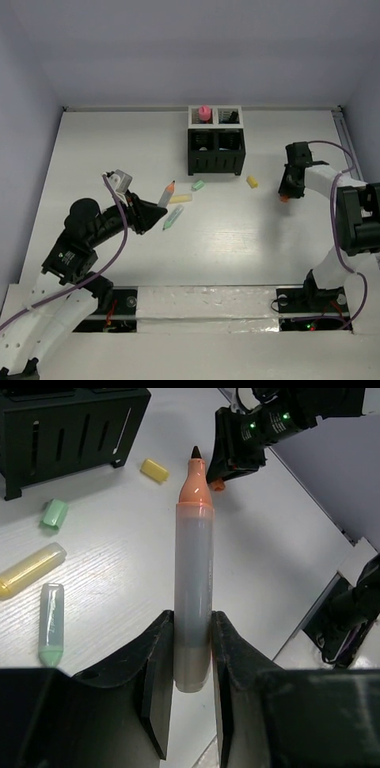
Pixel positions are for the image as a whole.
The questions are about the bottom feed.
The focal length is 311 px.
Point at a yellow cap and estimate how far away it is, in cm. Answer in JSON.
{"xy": [154, 470], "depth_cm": 50.0}
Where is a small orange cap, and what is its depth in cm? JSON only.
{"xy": [218, 485], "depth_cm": 56.5}
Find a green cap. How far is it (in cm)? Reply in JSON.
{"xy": [55, 513], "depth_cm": 38.2}
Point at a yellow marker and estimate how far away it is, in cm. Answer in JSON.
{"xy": [25, 570], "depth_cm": 33.9}
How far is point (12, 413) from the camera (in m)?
0.28
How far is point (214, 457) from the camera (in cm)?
53.8
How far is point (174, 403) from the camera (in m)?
0.63
